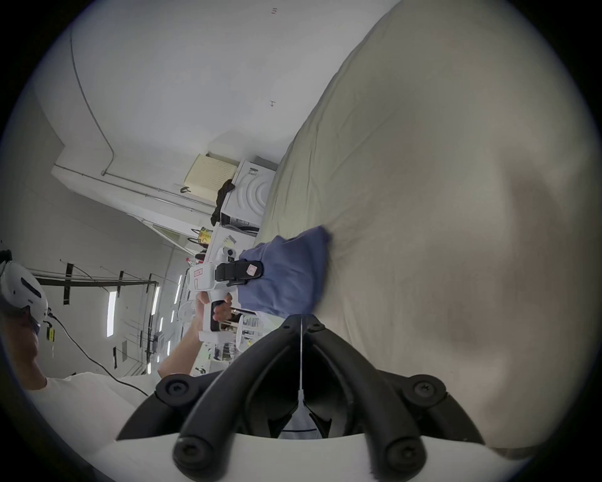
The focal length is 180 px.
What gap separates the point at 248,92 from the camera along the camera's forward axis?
0.906 m

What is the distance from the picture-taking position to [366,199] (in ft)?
0.710

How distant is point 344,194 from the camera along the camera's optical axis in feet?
0.886

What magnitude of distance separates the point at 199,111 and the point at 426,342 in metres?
1.783

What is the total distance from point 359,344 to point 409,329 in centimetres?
6.2

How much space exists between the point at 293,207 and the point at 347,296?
0.379m

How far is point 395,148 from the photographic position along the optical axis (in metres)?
0.179

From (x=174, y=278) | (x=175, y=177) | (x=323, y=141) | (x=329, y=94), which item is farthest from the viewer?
(x=174, y=278)

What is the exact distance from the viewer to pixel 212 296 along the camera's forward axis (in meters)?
0.391

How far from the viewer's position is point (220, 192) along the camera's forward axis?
1407 millimetres

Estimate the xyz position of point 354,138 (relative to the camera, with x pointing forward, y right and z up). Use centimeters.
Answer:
(28.3, 9.7, 18.8)

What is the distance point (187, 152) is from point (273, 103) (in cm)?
126.1

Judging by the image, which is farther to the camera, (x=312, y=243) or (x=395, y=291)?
(x=312, y=243)

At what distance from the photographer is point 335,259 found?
0.246 meters

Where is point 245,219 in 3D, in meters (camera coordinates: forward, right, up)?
(1.358, -0.440, 0.169)

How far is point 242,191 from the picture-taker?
1.402 metres

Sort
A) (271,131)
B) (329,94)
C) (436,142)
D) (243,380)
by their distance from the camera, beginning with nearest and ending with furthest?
(243,380), (436,142), (329,94), (271,131)

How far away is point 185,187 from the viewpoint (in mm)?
1497

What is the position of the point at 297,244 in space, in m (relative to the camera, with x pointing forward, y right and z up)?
(0.285, -0.006, -0.006)

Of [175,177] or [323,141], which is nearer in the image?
[323,141]

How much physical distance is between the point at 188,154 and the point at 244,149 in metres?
0.780

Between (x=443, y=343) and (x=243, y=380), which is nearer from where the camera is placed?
(x=243, y=380)

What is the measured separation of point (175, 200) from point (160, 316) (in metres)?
5.961
